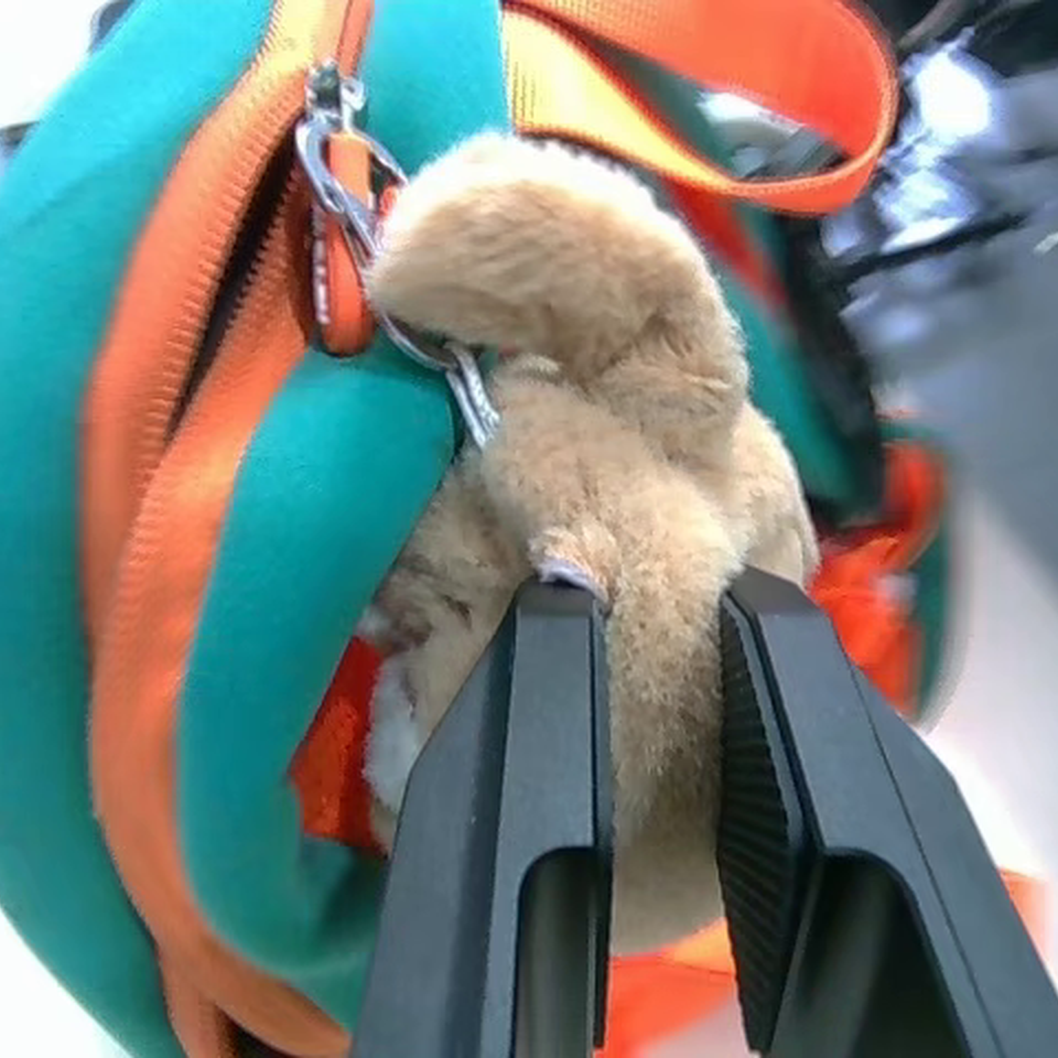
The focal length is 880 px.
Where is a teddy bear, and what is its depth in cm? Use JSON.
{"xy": [633, 479], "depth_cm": 9.1}
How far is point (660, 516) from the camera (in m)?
0.09
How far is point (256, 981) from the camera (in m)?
0.10
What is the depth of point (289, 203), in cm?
9.1
